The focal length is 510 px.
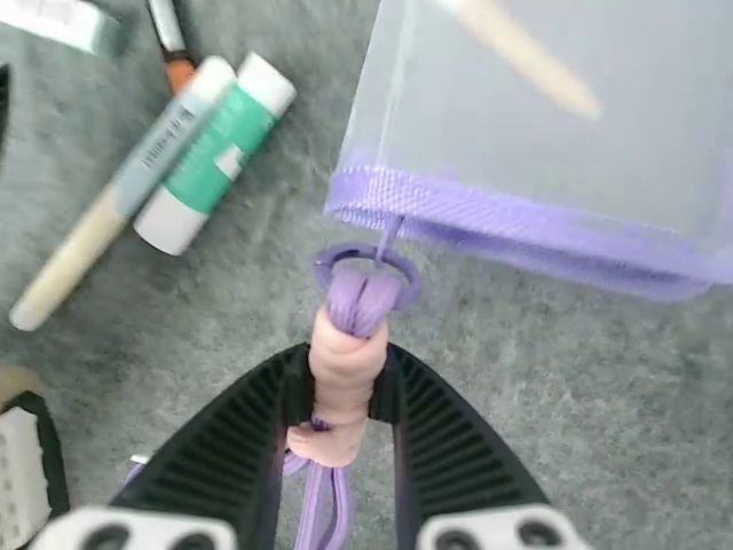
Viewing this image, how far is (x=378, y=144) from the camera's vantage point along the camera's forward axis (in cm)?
20.8

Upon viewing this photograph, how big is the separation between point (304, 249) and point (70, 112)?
10.9 cm

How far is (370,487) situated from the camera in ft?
0.756

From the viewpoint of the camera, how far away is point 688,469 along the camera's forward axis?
0.745 feet

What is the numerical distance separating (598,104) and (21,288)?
9.91 inches

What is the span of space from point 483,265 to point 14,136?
201 mm

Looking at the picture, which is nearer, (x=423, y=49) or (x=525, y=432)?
(x=423, y=49)

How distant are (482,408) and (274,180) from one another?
0.432 feet

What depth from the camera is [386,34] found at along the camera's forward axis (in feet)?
0.662

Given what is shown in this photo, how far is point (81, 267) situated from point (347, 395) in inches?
5.91

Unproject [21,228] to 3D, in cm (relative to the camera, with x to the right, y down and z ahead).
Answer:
(-15.1, -2.0, 21.9)

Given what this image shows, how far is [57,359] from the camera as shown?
0.747 feet

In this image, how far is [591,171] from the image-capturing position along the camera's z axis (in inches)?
8.16

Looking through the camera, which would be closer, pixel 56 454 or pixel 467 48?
pixel 467 48

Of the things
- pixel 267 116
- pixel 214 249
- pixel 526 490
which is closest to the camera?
pixel 526 490

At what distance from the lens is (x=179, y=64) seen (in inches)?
7.79

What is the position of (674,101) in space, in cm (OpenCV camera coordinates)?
(11.6, -6.8, 20.3)

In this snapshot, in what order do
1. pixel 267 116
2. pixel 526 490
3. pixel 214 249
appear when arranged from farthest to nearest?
1. pixel 214 249
2. pixel 267 116
3. pixel 526 490

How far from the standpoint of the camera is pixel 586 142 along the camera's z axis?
0.675 ft

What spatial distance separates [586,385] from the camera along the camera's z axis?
0.223 metres

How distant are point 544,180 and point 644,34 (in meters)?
0.066

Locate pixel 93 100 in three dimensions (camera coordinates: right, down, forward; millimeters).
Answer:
(-115, -71, 209)
